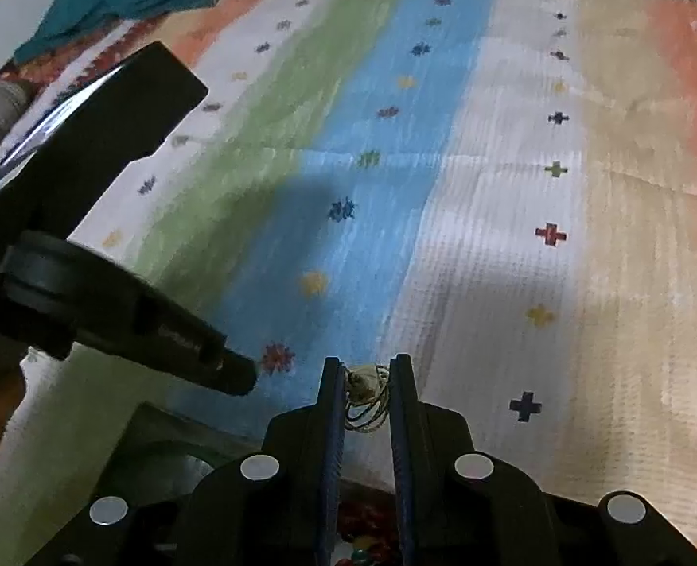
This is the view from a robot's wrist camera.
I want to know how far the striped bedspread at (615, 216) is from the camera.
1: 6.6 inches 2: 11.1 inches 3: 3.9 inches

2

Looking at this photo, what's the depth of the spot at pixel (182, 253)?
1: 6.7 inches 2: 13.6 inches

2

Depth of the spot at pixel (329, 17) from the viewer?
1: 21.0 inches 2: 13.6 inches

1

what's the real distance the spot at pixel (16, 242) to the striped bedspread at (615, 216)
1: 12.4 inches 2: 7.6 inches

1

Compute the depth of the spot at pixel (601, 348) in camera coordinates.
1: 9.3 inches 2: 4.7 inches 3: 3.3 inches 4: 6.6 inches

1

depth of the spot at pixel (40, 432)
1: 5.3 inches 2: 10.6 inches 3: 2.7 inches

2

Distance of the spot at pixel (410, 437) relative to the spot at pixel (601, 348)?
1: 4.0 inches 2: 7.6 inches 3: 2.1 inches

2

